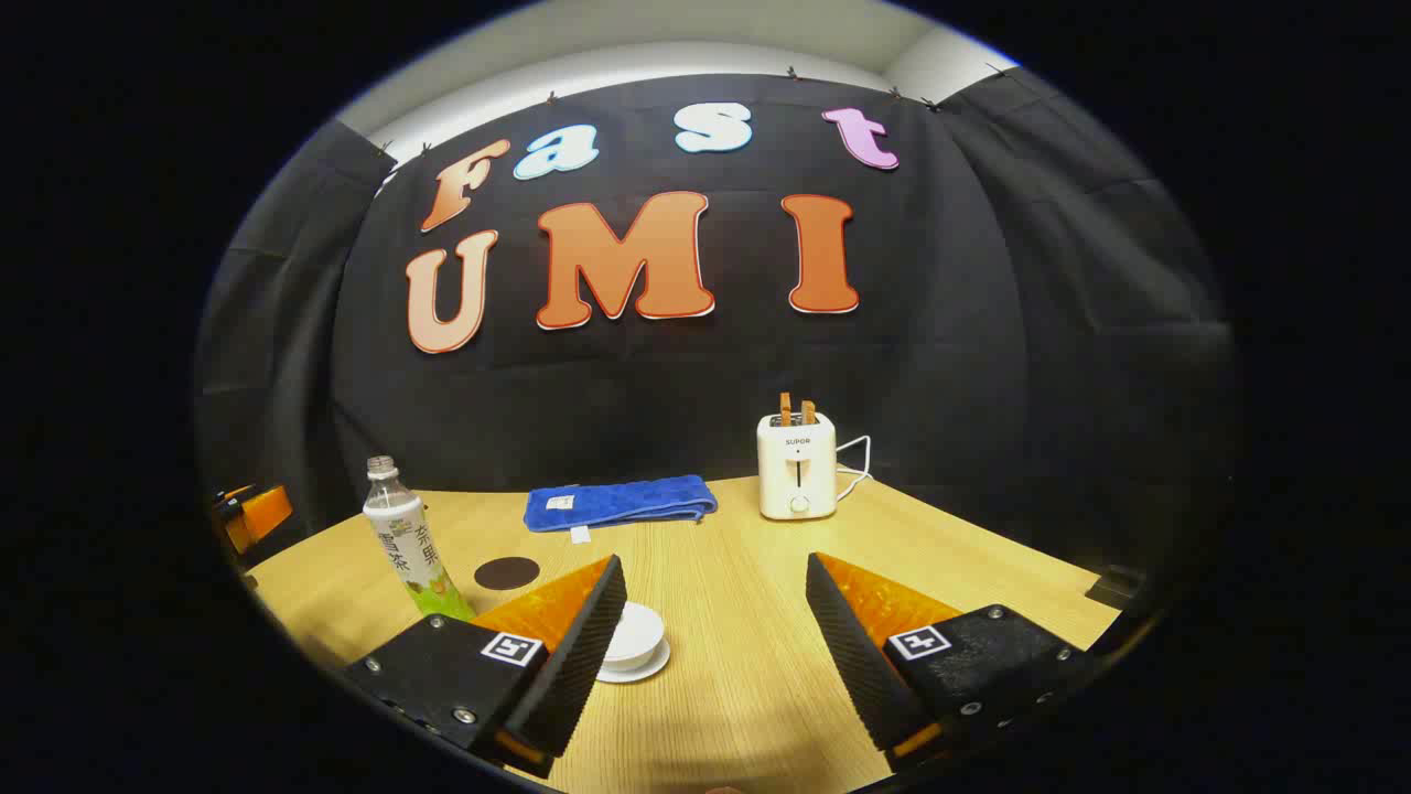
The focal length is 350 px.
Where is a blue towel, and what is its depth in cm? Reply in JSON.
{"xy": [654, 500], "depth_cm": 61.0}
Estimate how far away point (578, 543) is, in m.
0.489
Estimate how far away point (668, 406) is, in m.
0.729
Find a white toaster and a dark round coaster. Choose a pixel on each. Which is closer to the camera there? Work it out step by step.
White toaster: pixel (800, 444), depth ≈ 51.1 cm
Dark round coaster: pixel (507, 571), depth ≈ 37.9 cm
Depths: 37.9 < 51.1
Closer: dark round coaster
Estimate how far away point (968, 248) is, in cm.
58.9
